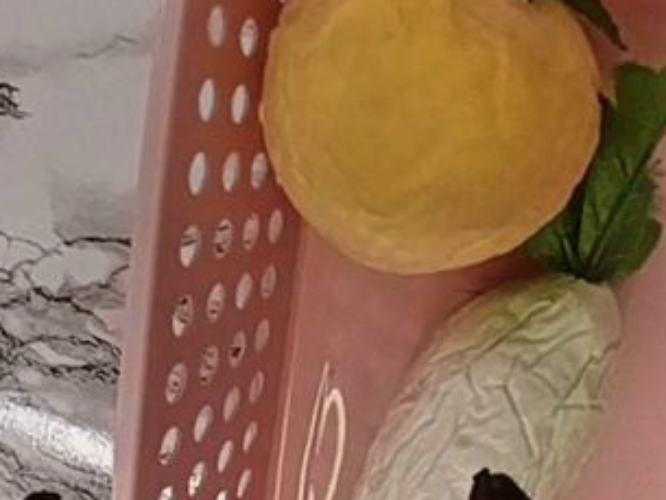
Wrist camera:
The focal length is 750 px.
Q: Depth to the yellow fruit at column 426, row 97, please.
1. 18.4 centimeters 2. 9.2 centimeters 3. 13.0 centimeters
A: 3
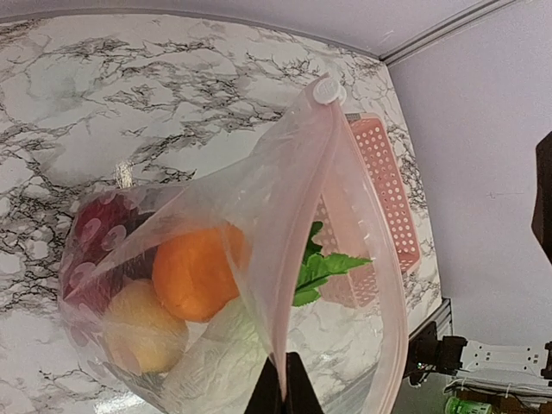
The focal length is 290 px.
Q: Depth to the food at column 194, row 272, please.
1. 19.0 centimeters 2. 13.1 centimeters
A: 1
